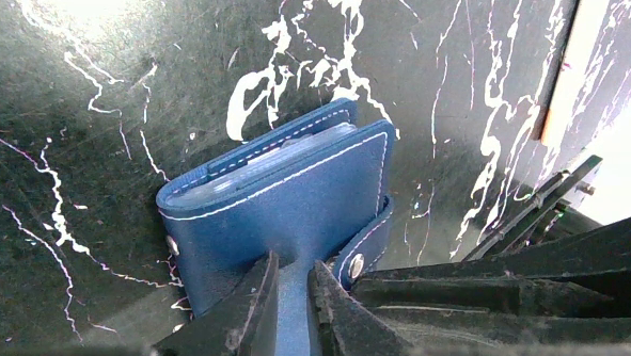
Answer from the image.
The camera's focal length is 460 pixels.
The actual distance between the spot at pixel (429, 227) and the spot at pixel (115, 290) is close to 18.6 cm.
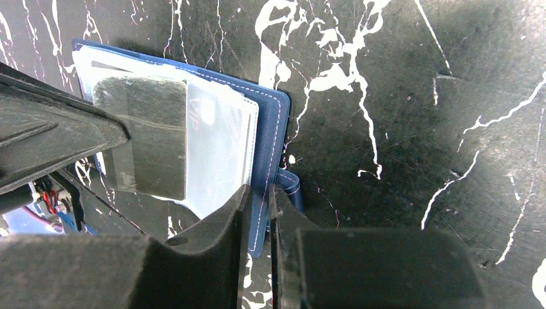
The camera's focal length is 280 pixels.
The actual distance between the spot at pixel (65, 178) and the spot at pixel (391, 48) is close to 37.5 cm.
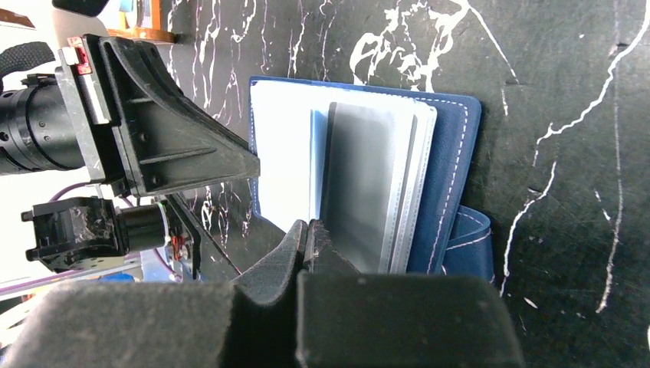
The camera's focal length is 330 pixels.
The actual distance between the spot at pixel (450, 173) and the spot at pixel (208, 86) is close to 26.4 cm.
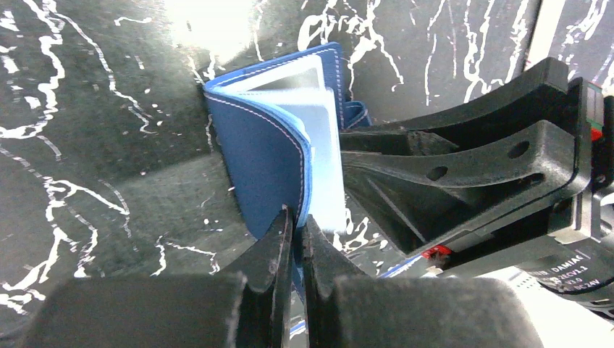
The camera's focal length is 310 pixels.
The actual distance between the spot at pixel (440, 83) and the spot at pixel (479, 155) is close to 13.4 cm.
